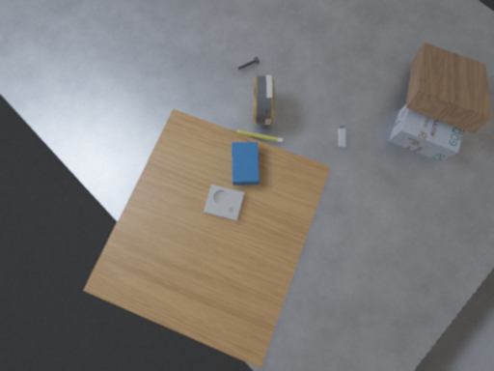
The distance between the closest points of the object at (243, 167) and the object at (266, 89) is 3.2 centimeters.
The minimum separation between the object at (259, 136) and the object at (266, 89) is 1.7 centimeters.
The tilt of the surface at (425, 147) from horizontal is 90°.
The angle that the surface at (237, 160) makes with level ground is 1°.
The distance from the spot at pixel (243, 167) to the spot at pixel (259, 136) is 7.4 centimeters.
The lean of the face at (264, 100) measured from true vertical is 60°.
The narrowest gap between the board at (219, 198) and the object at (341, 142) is 19.5 centimeters.
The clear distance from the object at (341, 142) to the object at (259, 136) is 10.3 centimeters.
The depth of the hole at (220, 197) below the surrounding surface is 0.6 centimeters.
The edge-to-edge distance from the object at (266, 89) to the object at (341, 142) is 12.6 centimeters.
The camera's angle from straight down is 14°.
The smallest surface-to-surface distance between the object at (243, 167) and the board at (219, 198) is 0.9 centimeters.
